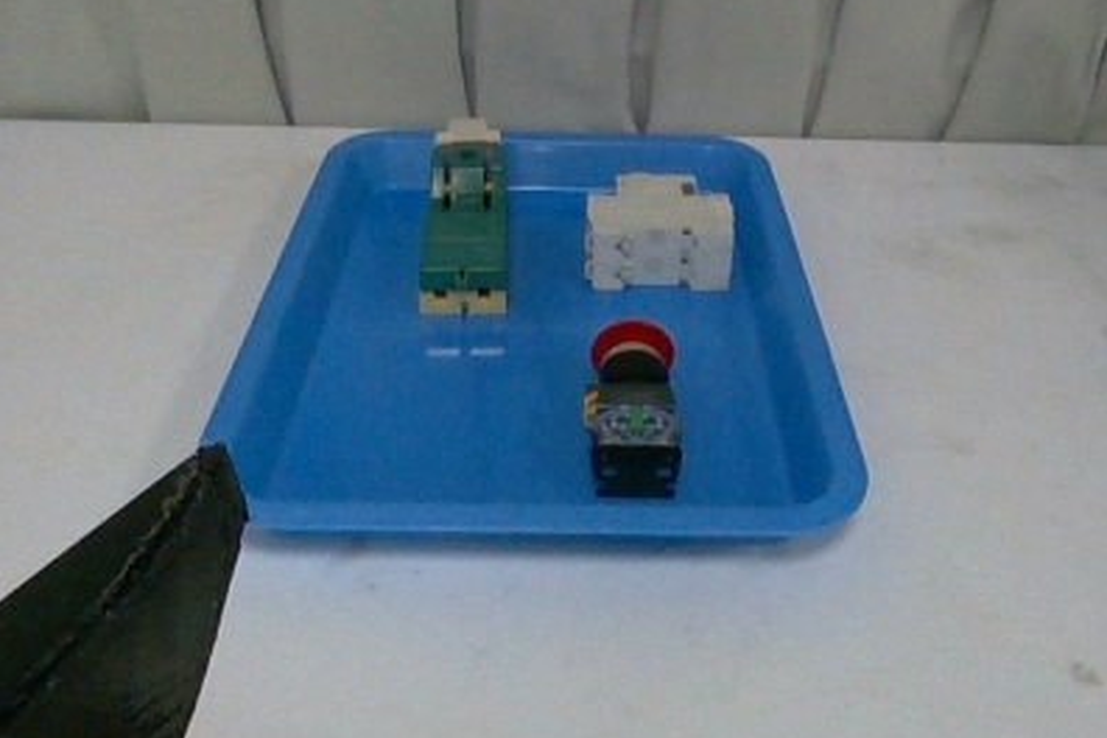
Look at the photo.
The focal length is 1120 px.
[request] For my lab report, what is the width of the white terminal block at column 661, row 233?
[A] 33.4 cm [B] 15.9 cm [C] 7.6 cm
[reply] C
